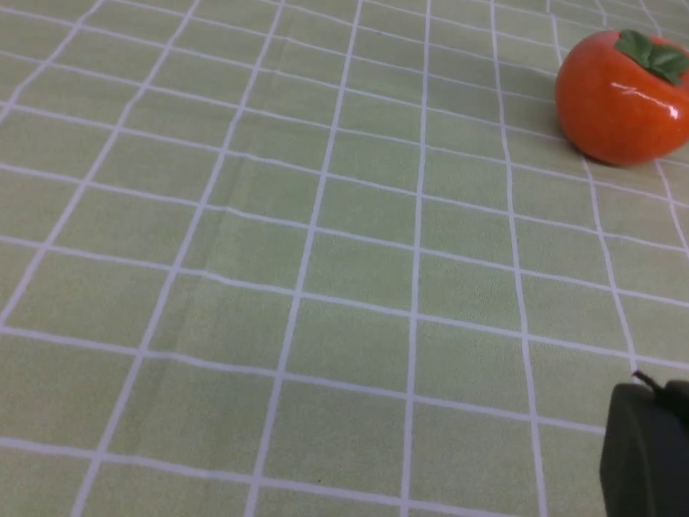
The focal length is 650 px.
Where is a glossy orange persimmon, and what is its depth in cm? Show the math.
Location: (631, 97)
Endpoints: (633, 30), (633, 165)
Apparent span = 165 - 30 = 135 px
Actual span ≈ 7.5 cm
Distance from the camera = focal length * actual span / apparent span = 650 * 7.5 / 135 = 36.1 cm
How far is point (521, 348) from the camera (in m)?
0.257
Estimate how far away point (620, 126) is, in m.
0.341
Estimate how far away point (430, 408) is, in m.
0.227
